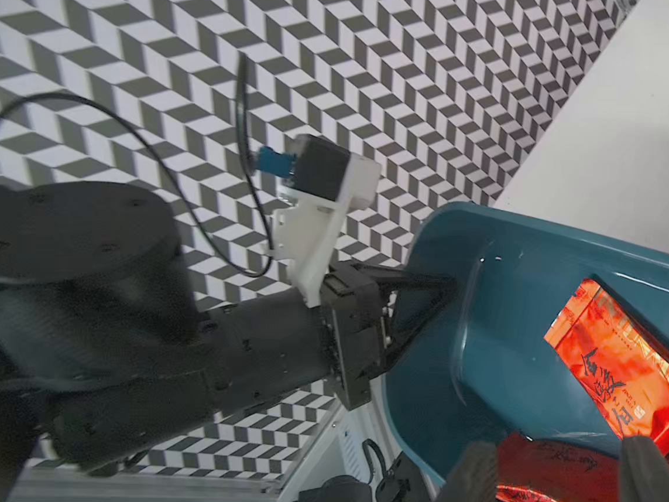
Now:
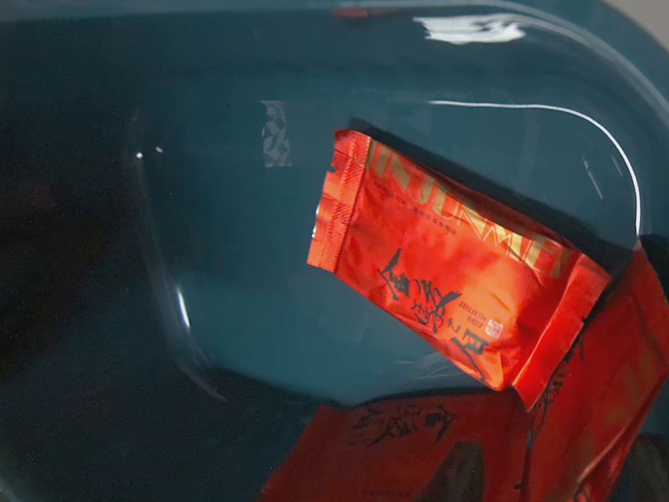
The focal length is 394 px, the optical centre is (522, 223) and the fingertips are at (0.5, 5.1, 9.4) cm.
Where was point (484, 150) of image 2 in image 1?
[657, 311]
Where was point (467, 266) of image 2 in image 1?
[633, 370]
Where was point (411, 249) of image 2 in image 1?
[604, 350]
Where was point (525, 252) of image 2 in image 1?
[668, 374]
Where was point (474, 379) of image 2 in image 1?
[618, 440]
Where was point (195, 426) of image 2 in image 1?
[440, 413]
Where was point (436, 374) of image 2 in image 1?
[592, 433]
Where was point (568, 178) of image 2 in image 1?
out of view
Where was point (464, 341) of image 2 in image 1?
[619, 413]
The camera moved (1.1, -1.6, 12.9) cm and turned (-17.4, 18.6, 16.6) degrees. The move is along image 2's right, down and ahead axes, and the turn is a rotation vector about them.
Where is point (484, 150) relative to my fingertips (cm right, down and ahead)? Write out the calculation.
Same point in image 1: (657, 311)
Lens distortion: small, but non-square pixels can throw off triangulation
Estimated depth ~ 13.2 cm
Right of the camera = (x - centre x) * depth / focal length = (484 - 522) * 13.2 / 394 = -1.3 cm
Down from the camera = (y - centre y) * depth / focal length = (150 - 223) * 13.2 / 394 = -2.4 cm
Offset = (right, down, depth) - fingertips = (-1.3, -2.4, 13.2) - (0.5, 5.1, 9.4) = (-1.8, -7.5, 3.8) cm
If I closed now, would that point be between the fingertips? no
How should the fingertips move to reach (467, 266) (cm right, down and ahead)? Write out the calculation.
Same point in image 1: (633, 370)
Lens distortion: small, but non-square pixels can throw off triangulation
Estimated depth ~ 13.3 cm
Right of the camera = (x - centre x) * depth / focal length = (467 - 522) * 13.3 / 394 = -1.9 cm
Down from the camera = (y - centre y) * depth / focal length = (266 - 223) * 13.3 / 394 = 1.5 cm
Offset = (right, down, depth) - fingertips = (-1.9, 1.5, 13.3) - (0.5, 5.1, 9.4) = (-2.4, -3.6, 3.9) cm
If I closed now, would that point be between the fingertips? no
